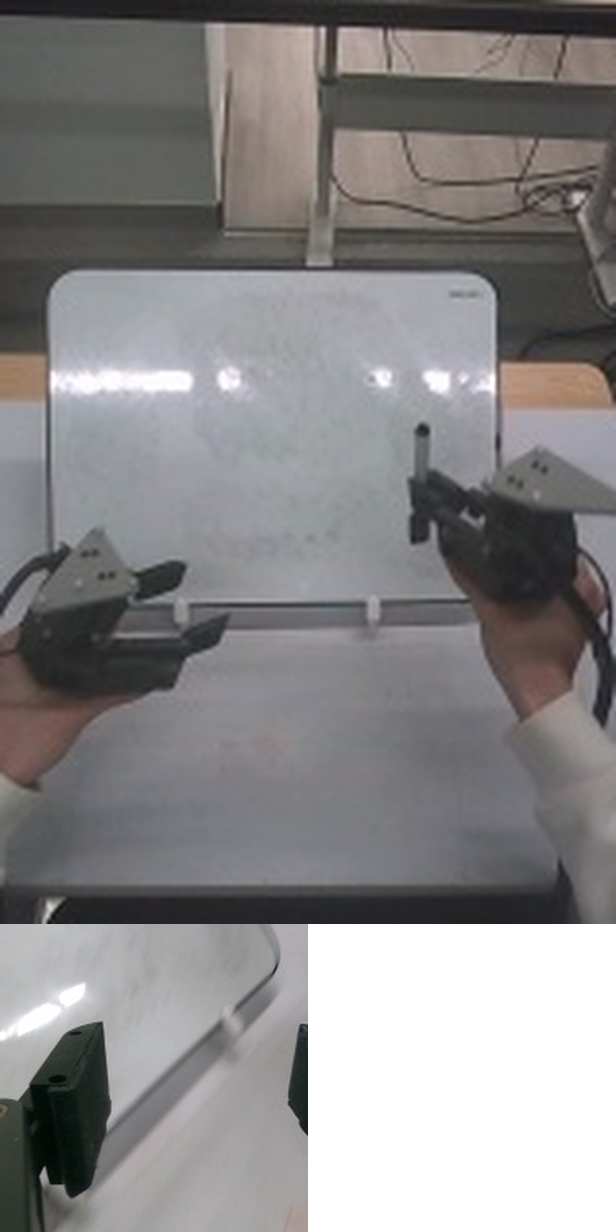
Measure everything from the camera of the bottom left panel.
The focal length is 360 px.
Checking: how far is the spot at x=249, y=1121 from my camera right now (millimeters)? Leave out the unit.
256
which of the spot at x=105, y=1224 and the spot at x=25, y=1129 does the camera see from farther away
spot at x=105, y=1224
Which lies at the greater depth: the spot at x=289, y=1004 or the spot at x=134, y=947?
spot at x=289, y=1004
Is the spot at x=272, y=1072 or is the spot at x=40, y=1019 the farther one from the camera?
spot at x=272, y=1072
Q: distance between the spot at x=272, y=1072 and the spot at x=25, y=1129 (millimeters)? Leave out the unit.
249
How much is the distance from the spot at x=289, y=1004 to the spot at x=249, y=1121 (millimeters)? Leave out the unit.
154
